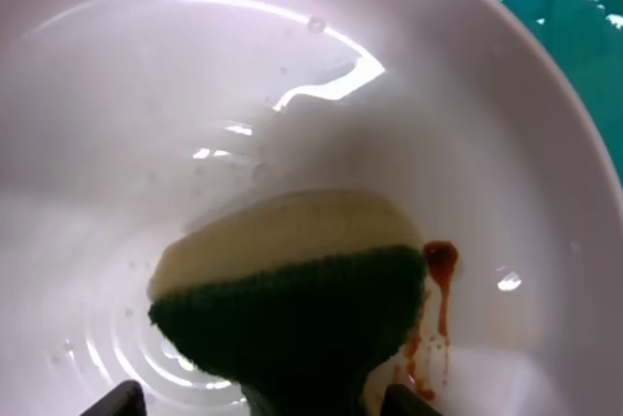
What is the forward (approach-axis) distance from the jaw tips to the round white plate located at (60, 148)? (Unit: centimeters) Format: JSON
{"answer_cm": 4.3}
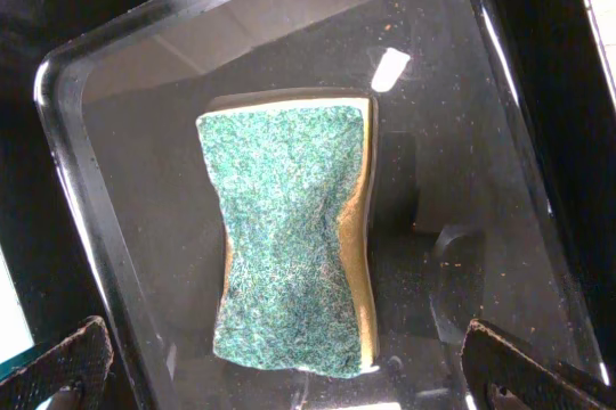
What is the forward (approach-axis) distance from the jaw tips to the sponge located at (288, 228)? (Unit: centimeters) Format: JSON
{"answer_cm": 3.4}
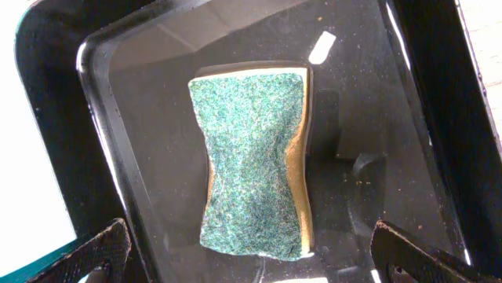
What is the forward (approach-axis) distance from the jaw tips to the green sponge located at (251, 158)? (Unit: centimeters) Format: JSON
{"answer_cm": 3.4}
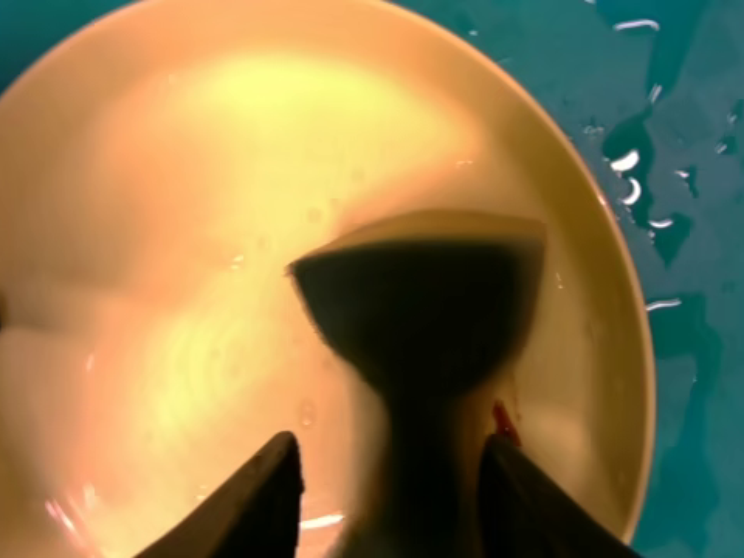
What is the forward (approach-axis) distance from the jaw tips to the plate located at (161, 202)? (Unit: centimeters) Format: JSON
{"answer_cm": 6.4}
